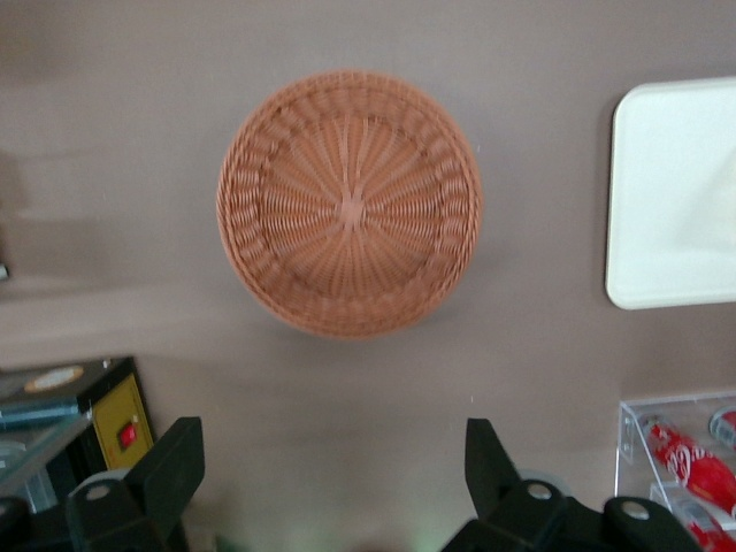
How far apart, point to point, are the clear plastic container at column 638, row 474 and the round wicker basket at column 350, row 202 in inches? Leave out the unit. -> 21.8
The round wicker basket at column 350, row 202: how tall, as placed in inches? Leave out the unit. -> 2.1
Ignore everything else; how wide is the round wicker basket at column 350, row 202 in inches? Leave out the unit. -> 11.4
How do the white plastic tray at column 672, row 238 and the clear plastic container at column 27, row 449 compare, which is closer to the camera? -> clear plastic container
